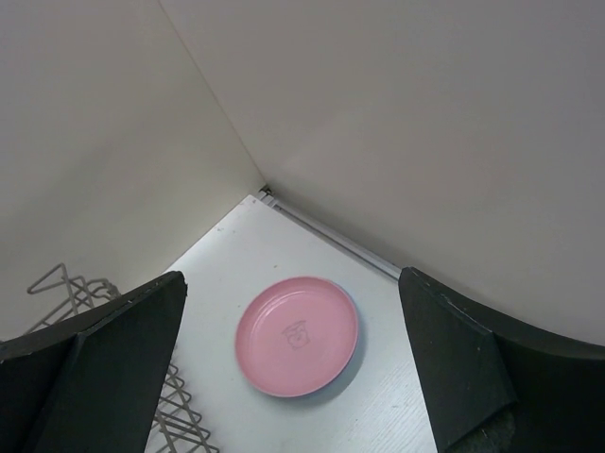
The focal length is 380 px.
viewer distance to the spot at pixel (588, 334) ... 39.8 cm
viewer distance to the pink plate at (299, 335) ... 59.6 cm
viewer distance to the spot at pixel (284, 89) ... 50.5 cm
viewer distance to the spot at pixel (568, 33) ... 21.7 cm
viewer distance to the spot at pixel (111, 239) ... 70.3 cm
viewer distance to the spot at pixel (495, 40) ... 25.1 cm
